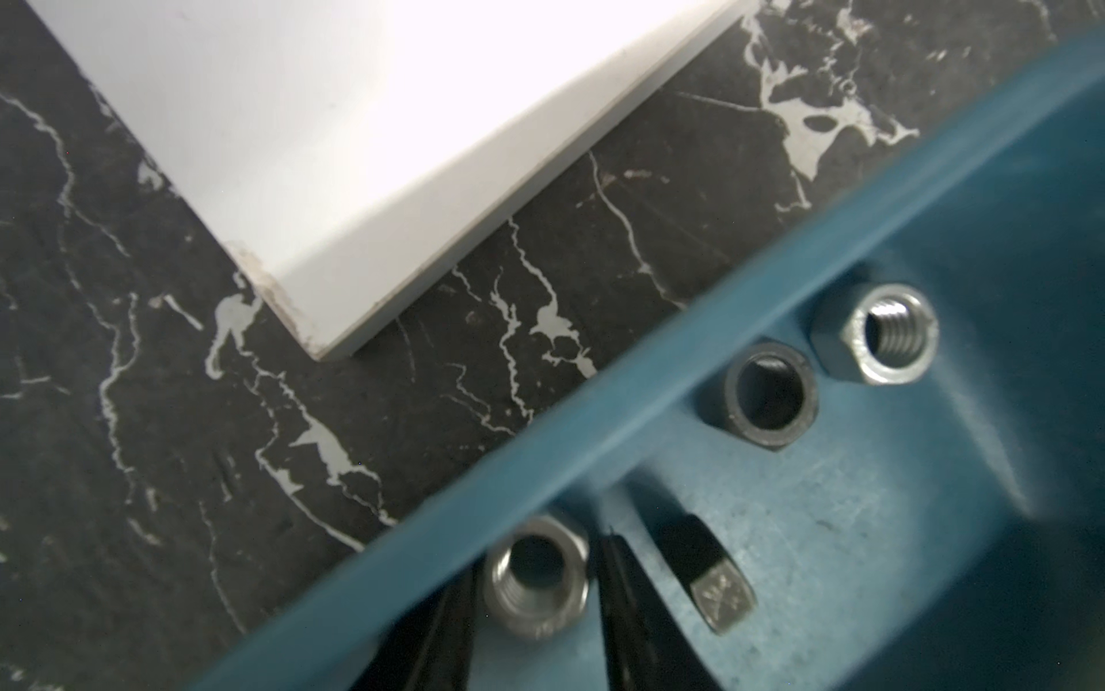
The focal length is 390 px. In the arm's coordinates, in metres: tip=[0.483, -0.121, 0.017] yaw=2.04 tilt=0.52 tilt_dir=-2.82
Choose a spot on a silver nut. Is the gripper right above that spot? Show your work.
Silver nut: pixel (536, 577)
Spot straight below the gripper: (540, 547)
Offset right in the picture ~ -0.001 m
Offset up in the picture ~ -0.007 m
Picture right, in the arm's axes = (cos(yaw), sin(yaw)) = (cos(2.04), sin(2.04)) = (-0.452, 0.892)
Picture up, in the arm's axes = (-sin(yaw), cos(yaw)) = (-0.892, -0.452)
Move = offset right * picture right + offset up * picture up = -0.001 * (-0.452, 0.892) + (-0.007) * (-0.892, -0.452) = (0.007, 0.002) m
Target = tip + move = (0.483, -0.121) + (0.007, 0.002) = (0.490, -0.119) m
Distance to move = sqrt(0.007**2 + 0.002**2) = 0.007 m
Lined up (within 0.02 m)? 0.007 < 0.02, so yes
